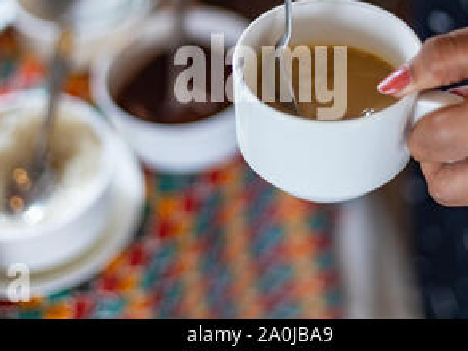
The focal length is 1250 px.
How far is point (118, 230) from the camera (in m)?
0.79
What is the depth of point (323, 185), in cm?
54.5
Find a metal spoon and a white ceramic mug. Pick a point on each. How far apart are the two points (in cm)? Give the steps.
Metal spoon: pixel (39, 165), depth ≈ 76.0 cm
White ceramic mug: pixel (329, 141), depth ≈ 52.6 cm
Offset across the image ≈ 16.5 cm
Depth offset = 76.0 - 52.6 = 23.4 cm
Distance = √(offset across the image² + depth offset²) = √(16.5² + 23.4²) = 28.6 cm
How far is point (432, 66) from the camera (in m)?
0.53
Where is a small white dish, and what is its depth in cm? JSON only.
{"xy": [72, 268], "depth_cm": 76.0}
